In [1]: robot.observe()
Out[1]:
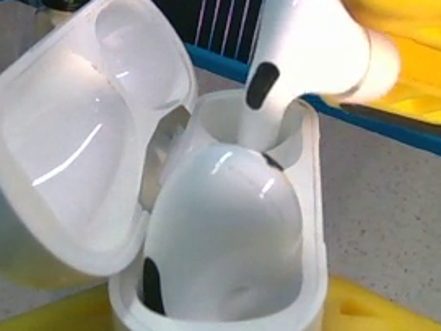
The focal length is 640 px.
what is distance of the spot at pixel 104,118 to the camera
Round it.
The spot at pixel 104,118 sits about 3 inches away.
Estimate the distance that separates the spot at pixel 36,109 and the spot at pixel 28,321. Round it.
I get 1 inch.
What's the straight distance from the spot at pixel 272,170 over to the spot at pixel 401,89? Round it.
Approximately 2 inches.
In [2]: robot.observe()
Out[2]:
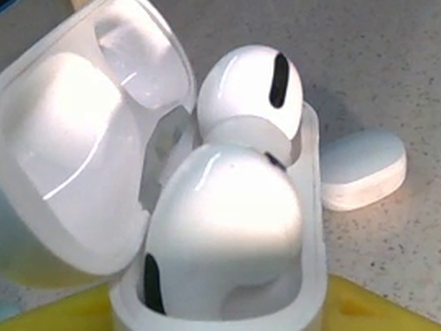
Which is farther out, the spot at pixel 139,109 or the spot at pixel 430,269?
The spot at pixel 430,269, by depth.
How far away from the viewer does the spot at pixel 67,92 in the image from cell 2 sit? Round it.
About 3 inches.
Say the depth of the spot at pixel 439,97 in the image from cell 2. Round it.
Its depth is about 17 inches.
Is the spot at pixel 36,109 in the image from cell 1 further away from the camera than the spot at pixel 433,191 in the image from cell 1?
No
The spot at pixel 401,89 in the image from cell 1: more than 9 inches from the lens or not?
No
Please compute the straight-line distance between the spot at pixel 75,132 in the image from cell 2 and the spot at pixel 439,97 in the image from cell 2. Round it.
Around 16 inches.
